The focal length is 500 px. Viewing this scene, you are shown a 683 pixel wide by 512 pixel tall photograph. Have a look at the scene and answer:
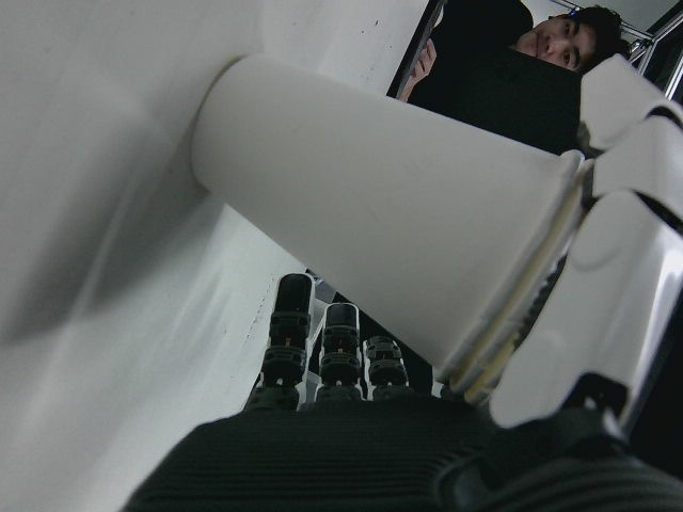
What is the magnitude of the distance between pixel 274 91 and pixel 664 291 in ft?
0.379

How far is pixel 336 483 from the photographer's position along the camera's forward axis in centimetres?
7.4

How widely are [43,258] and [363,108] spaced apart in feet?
0.295

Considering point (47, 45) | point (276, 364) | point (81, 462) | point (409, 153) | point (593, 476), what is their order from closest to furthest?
point (593, 476) < point (47, 45) < point (409, 153) < point (276, 364) < point (81, 462)

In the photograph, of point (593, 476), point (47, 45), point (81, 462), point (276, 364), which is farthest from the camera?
point (81, 462)

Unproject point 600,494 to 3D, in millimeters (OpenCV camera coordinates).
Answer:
(32, 30, 62)

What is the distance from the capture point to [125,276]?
15.7 cm

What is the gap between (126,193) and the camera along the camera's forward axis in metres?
0.138

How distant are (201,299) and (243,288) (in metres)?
0.067

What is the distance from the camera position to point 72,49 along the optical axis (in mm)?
98

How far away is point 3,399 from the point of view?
0.409 feet

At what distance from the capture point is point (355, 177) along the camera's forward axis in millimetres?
121

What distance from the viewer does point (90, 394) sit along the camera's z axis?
16.9 centimetres

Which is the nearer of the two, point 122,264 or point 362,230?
point 362,230

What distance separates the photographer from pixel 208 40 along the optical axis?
0.144 meters

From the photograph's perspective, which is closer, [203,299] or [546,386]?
[546,386]

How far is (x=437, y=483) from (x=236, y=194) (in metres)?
0.110

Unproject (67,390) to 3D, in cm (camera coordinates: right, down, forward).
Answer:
(-8.6, 4.1, 15.4)

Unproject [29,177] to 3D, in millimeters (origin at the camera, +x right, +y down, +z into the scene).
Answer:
(-65, -17, 101)

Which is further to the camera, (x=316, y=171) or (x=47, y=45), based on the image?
(x=316, y=171)

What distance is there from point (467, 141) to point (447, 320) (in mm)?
43

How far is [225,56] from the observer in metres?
0.157
